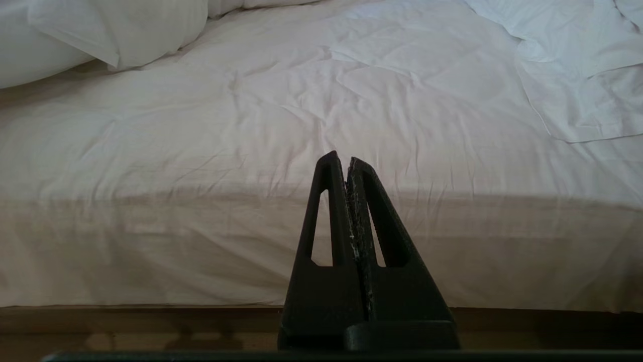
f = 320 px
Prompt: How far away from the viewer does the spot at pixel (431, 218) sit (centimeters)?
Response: 40.6 cm.

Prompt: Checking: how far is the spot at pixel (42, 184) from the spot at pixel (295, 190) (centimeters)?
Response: 33.9 cm.

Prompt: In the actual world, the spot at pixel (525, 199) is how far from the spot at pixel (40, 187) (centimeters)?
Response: 62.1 cm.

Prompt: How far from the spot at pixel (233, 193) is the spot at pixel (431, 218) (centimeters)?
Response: 25.1 cm.

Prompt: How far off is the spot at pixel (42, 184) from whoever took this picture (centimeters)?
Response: 43.0 cm.

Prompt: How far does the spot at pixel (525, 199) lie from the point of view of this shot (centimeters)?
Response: 39.4 cm.

